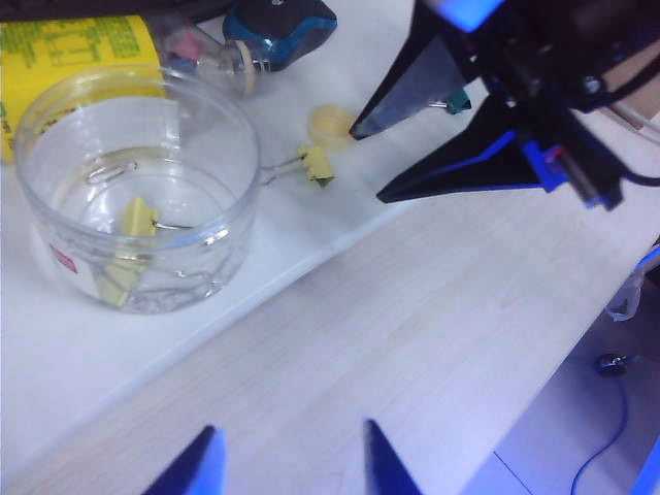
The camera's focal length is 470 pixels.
(1) Forward gap along the approach axis between gripper tips and the yellow clip @ (x=315, y=160)? (in m)
Solution: 0.218
